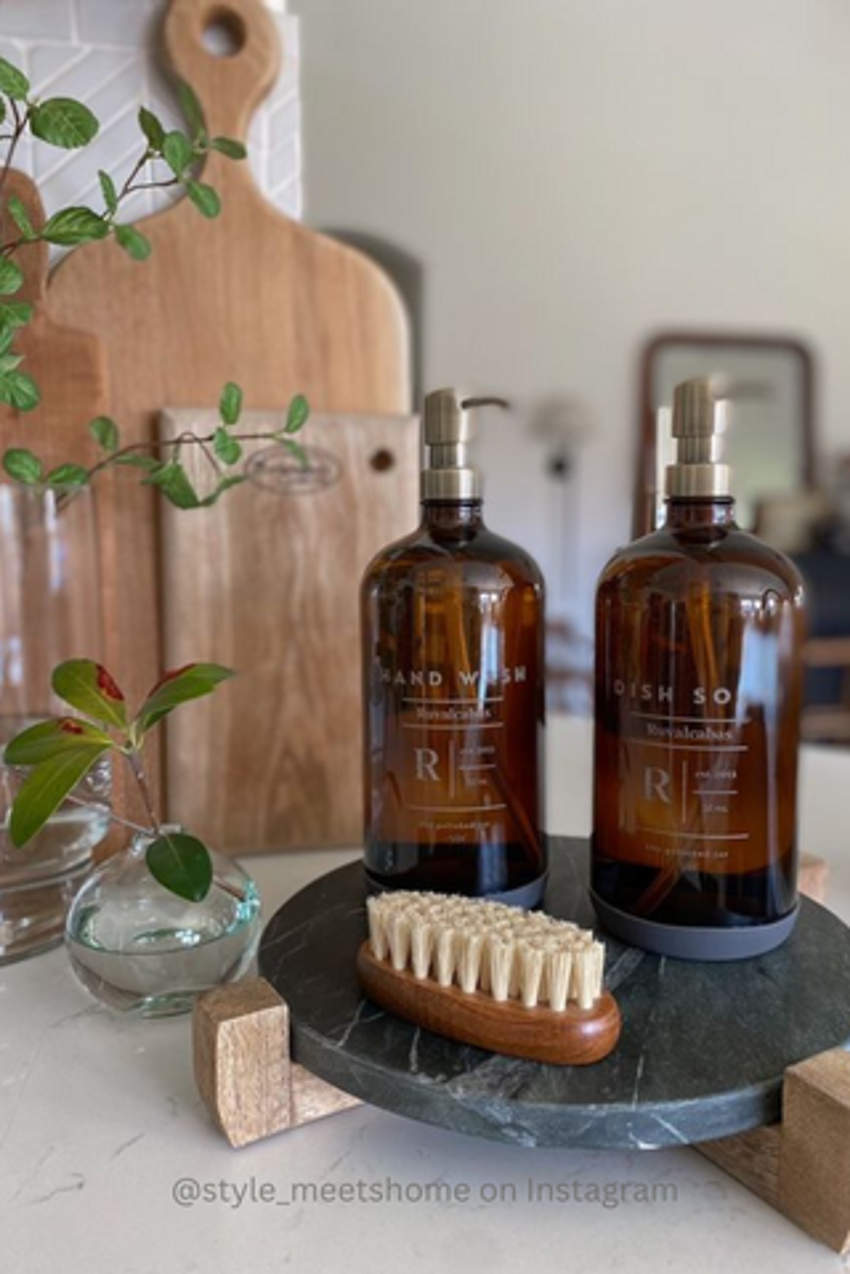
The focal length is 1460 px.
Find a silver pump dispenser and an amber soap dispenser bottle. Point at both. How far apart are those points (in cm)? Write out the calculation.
Silver pump dispenser: pixel (697, 441), depth ≈ 66.6 cm
Amber soap dispenser bottle: pixel (699, 720), depth ≈ 65.7 cm
Difference in the image plane ≈ 12.7 cm
Depth difference = 66.6 - 65.7 = 0.9 cm
Total distance = sqrt(difference in the image plane^2 + depth difference^2) = sqrt(12.7^2 + 0.9^2) = 12.7 cm
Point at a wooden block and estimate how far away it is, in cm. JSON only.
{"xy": [253, 1065], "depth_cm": 60.3}
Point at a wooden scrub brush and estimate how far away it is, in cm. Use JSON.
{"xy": [490, 975], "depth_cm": 59.9}
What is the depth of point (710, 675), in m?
0.654
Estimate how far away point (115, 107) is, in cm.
91.8
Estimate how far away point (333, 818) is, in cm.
96.9
